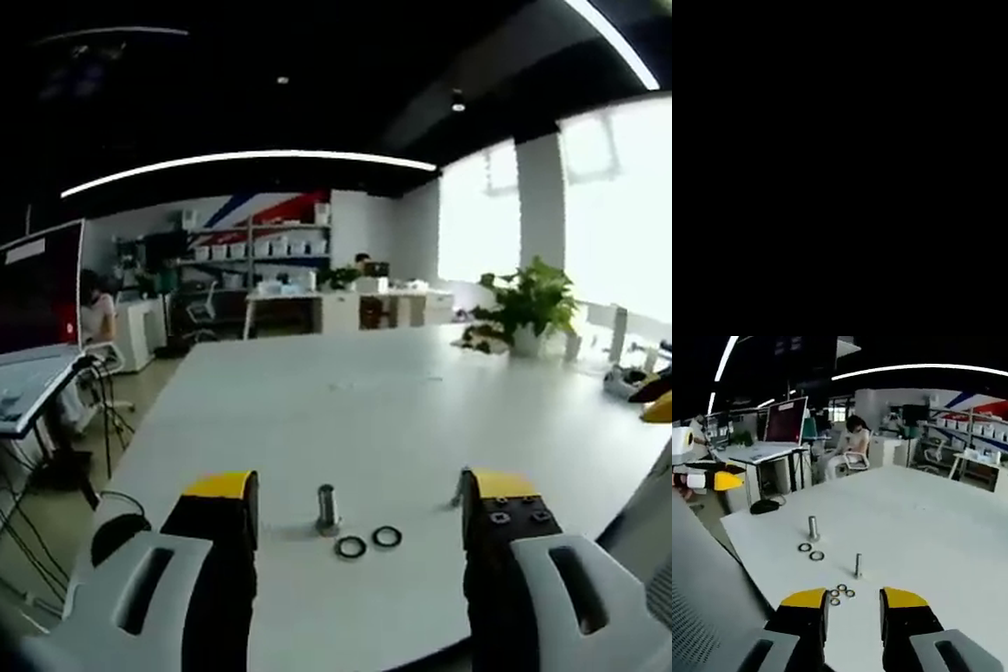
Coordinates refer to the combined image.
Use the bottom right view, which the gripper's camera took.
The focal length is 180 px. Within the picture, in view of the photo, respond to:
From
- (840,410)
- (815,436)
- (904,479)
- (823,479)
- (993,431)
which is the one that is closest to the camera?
(904,479)

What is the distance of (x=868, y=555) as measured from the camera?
0.412m

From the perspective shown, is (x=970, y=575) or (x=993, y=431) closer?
(x=970, y=575)

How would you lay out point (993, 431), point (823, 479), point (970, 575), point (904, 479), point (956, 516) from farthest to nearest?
1. point (993, 431)
2. point (823, 479)
3. point (904, 479)
4. point (956, 516)
5. point (970, 575)

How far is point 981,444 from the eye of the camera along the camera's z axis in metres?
3.807

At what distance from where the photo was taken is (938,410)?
15.391 ft

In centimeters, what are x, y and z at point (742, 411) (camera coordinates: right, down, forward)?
(-277.7, -260.8, 416.1)

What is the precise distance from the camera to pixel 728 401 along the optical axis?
162.31 inches

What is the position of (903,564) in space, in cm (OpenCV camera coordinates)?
(14.1, 13.6, 37.6)

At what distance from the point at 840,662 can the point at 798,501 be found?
0.590 metres

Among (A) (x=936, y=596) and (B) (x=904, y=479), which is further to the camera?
(B) (x=904, y=479)

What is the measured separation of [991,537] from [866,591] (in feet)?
1.529

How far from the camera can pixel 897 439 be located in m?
3.804

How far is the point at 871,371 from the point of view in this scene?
473.1 centimetres

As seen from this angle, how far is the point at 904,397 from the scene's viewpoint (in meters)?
5.162

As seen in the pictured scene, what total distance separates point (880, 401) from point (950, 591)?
6765 millimetres

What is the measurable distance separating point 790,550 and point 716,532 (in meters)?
1.908

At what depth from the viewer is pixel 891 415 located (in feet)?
15.730

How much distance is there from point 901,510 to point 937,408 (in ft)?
19.123

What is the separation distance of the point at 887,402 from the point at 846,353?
234.5 centimetres

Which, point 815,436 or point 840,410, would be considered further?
point 840,410

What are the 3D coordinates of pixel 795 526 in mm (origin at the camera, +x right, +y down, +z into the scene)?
(-132, 67, 530)

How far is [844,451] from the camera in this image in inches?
99.31
